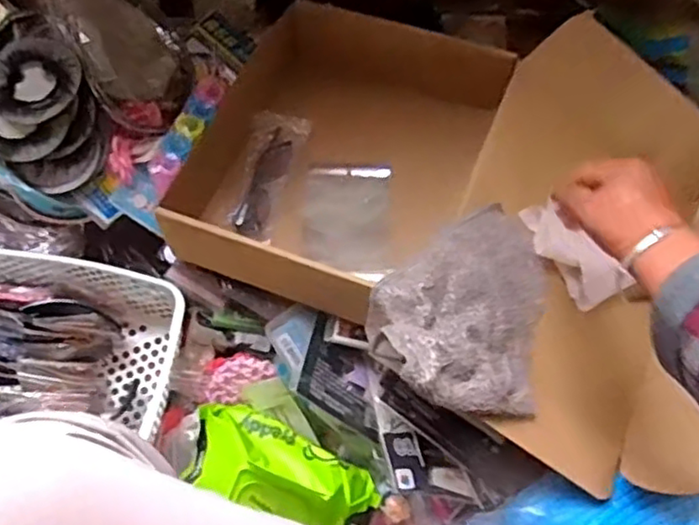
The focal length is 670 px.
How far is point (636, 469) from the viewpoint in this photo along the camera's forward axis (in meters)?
0.644

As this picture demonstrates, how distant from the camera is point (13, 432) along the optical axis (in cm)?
31.4

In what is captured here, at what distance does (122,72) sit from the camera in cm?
71.7

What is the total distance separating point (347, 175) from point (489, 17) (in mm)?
387

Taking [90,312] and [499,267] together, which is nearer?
[499,267]

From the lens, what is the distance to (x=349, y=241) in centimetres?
72.7

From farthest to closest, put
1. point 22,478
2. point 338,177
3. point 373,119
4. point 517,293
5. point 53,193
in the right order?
point 373,119 → point 338,177 → point 53,193 → point 517,293 → point 22,478

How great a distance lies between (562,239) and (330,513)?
34.5 centimetres

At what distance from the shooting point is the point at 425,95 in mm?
826

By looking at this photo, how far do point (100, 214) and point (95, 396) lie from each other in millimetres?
210

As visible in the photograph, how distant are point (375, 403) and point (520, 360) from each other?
151 millimetres

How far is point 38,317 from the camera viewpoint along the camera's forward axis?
2.409 ft

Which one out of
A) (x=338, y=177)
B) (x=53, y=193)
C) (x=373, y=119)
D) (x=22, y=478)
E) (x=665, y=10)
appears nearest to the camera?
(x=22, y=478)

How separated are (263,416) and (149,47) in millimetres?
430

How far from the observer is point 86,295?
750 millimetres

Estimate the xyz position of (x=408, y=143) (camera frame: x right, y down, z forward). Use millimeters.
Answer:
(70, -143, 847)

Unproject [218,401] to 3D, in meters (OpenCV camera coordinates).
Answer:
(-0.143, 0.152, 0.715)

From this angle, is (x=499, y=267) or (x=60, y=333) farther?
(x=60, y=333)

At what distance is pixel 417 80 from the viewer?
82.0 centimetres

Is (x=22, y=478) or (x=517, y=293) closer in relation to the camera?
(x=22, y=478)

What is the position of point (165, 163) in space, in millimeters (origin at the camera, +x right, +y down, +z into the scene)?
(-184, -98, 673)

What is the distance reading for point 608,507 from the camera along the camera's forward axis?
609 mm

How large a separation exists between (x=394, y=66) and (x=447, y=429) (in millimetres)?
425
